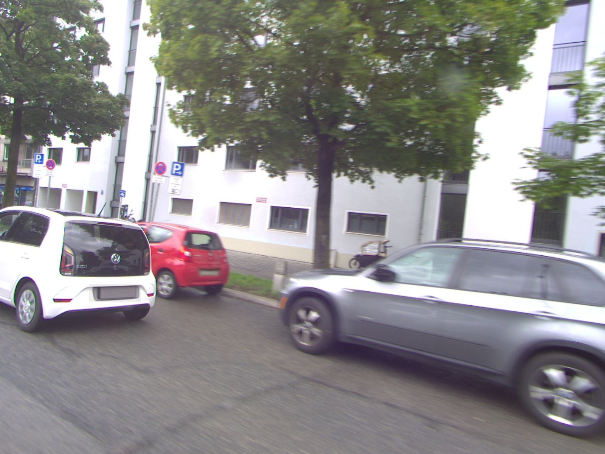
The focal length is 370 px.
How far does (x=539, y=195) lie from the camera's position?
7.51 metres

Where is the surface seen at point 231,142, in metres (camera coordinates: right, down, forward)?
(-1.59, -1.81, 8.32)

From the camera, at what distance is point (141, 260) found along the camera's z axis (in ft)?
15.4

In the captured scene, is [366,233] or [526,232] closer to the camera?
[526,232]

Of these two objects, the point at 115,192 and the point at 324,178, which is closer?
the point at 324,178

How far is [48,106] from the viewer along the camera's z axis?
18968 millimetres

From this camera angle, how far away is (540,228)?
13.5 meters

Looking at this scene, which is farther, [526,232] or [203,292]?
[526,232]

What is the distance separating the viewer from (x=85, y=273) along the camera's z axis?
13.6 feet

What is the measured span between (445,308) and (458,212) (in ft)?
46.4

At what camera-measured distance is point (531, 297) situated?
4.01m

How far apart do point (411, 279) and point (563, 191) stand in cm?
463

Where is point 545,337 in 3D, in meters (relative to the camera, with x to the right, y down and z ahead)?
(2.46, 1.08, 3.83)

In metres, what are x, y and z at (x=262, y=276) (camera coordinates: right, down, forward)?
(-1.16, 1.39, 10.75)

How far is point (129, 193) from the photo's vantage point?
77.7 ft

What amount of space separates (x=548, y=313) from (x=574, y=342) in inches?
12.5

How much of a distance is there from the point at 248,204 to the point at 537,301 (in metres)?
15.9

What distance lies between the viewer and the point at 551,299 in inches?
156

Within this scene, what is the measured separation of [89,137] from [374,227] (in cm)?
1453

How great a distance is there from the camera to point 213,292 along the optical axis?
854 cm

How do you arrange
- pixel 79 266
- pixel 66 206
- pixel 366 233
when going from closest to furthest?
1. pixel 79 266
2. pixel 366 233
3. pixel 66 206

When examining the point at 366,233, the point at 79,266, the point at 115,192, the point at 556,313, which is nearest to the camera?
the point at 556,313

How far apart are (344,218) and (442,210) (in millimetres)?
4212
